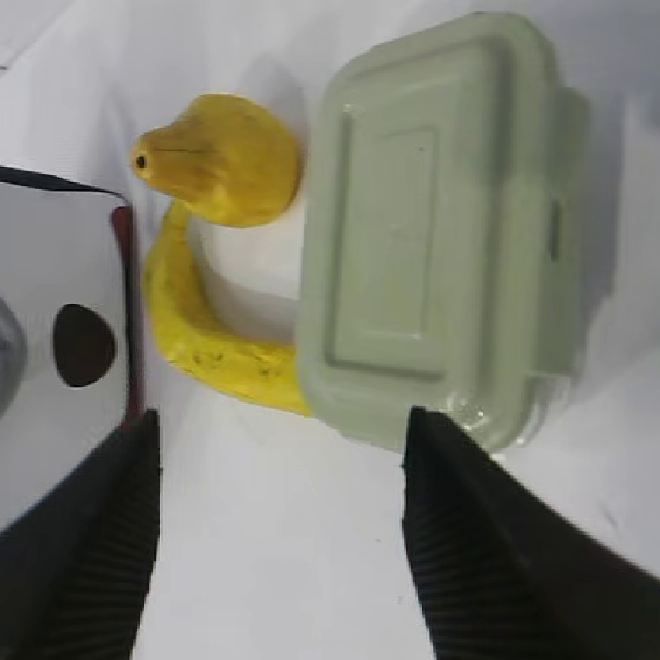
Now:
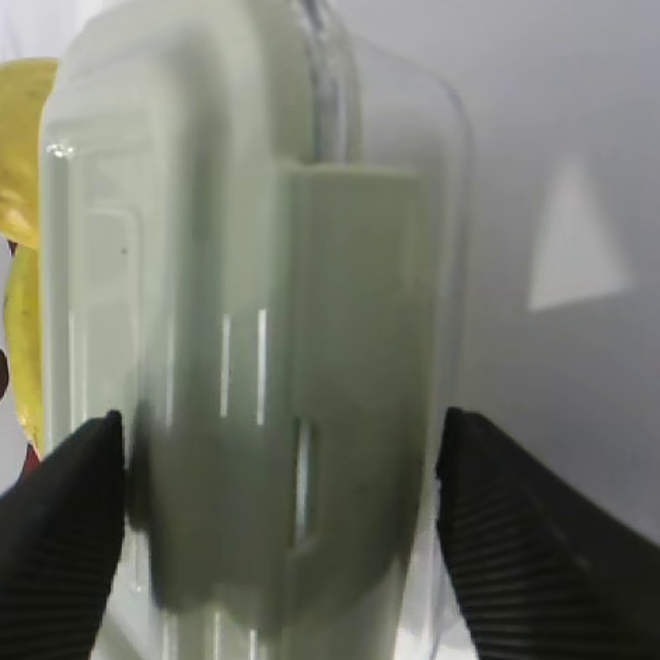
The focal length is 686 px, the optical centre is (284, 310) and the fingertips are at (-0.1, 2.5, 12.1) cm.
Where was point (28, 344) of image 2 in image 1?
[175, 302]
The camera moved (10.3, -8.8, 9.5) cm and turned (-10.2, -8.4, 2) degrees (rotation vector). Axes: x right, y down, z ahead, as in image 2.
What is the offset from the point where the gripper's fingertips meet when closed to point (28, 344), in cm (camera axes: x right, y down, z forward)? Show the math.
In image 1: (175, 302)
Lens distortion: small
With the camera's turn undone = (175, 302) rotated by (10.2, 8.4, -2) degrees = (273, 181)
Disparity in x = 273 − 28 = 245 px
Pixels from centre = 273 − 284 = -11 px
Depth = (focal length × move right − pixels from centre × move ahead) / disparity = (686 × 10.3 − (-11) × 9.5) / 245 = (7065.8 − (-104.5)) / 245 = 7170.3 / 245 = 29.3 cm
Right of the camera = (x − centre x) × depth / focal length = (28 − 284) × 29.3 / 686 = -10.9 cm
Down from the camera = (y − centre y) × depth / focal length = (344 − 310) × 29.3 / 686 = 1.5 cm
Offset = (right, down, depth) − fingertips = (-10.9, 1.5, 29.3) − (-0.1, 2.5, 12.1) = (-10.8, -1.0, 17.2) cm
Between the fingers? no
